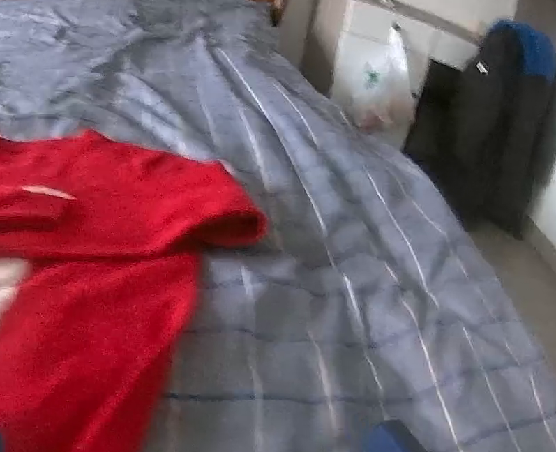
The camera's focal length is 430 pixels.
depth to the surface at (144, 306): 26.5 cm.
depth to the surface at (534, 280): 155.7 cm.
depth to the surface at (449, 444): 23.2 cm.
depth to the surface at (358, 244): 39.6 cm.
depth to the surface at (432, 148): 183.7 cm.
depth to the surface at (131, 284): 28.0 cm.
